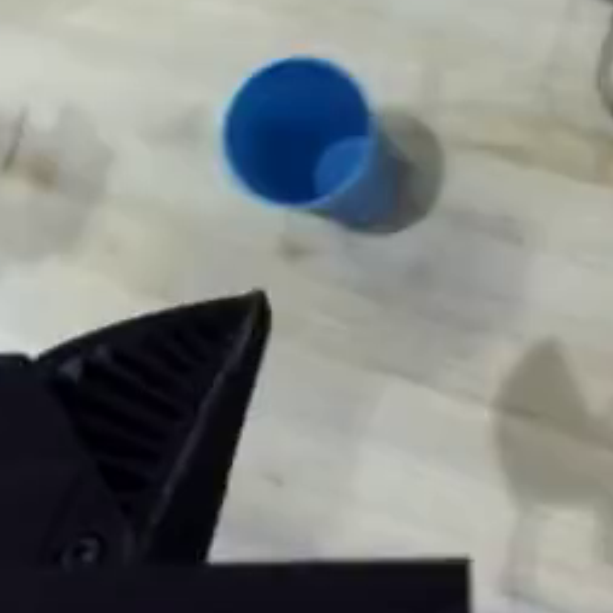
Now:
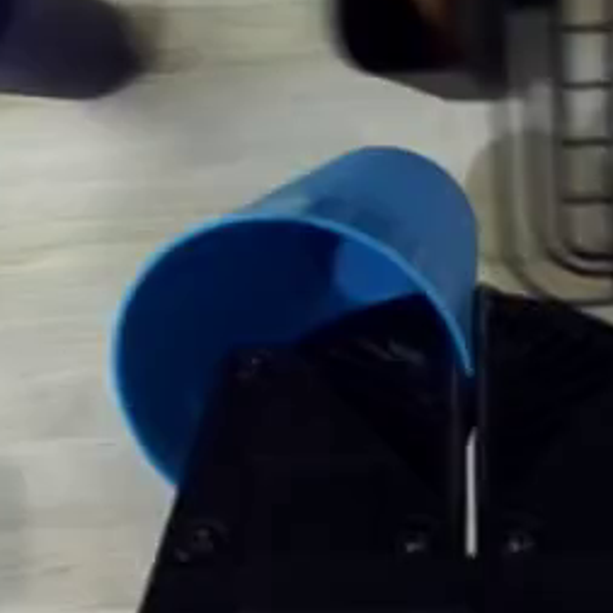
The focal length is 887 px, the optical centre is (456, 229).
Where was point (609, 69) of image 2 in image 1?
out of view
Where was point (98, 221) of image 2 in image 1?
out of view
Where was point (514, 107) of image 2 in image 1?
out of view
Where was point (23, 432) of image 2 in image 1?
[128, 127]
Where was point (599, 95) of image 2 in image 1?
out of view
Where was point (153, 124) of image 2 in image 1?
out of view
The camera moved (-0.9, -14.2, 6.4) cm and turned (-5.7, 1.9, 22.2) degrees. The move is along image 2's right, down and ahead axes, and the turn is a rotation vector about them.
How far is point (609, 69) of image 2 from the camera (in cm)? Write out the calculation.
In image 1: out of view, so can't triangulate
Estimated depth ≈ 42.5 cm
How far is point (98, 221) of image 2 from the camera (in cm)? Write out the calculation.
In image 1: out of view, so can't triangulate
Estimated depth ≈ 47.5 cm
